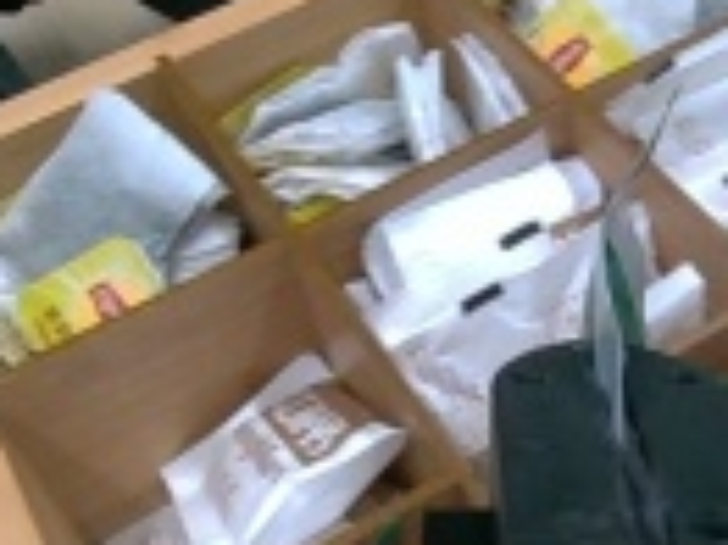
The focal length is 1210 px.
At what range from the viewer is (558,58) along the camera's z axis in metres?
0.299

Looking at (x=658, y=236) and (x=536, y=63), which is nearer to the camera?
(x=658, y=236)

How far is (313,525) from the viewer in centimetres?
22.7

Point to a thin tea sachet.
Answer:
[614, 347]

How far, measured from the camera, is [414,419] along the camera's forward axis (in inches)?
8.74

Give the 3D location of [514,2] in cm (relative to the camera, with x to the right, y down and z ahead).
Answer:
(4.0, -6.9, 31.6)

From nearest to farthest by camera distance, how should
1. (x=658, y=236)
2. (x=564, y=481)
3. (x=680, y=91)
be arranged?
(x=564, y=481)
(x=658, y=236)
(x=680, y=91)

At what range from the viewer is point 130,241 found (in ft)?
0.887

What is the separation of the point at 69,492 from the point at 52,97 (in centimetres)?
9.4

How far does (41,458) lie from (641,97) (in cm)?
15.3

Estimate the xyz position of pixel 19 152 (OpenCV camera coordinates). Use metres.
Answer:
(-0.080, -0.027, 0.294)

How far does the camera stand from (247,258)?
0.251m

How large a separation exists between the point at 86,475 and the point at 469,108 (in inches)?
4.88

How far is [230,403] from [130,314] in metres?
0.040

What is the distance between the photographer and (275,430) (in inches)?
9.88

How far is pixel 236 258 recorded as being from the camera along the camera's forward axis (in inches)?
9.84

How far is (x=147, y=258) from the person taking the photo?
10.64 inches
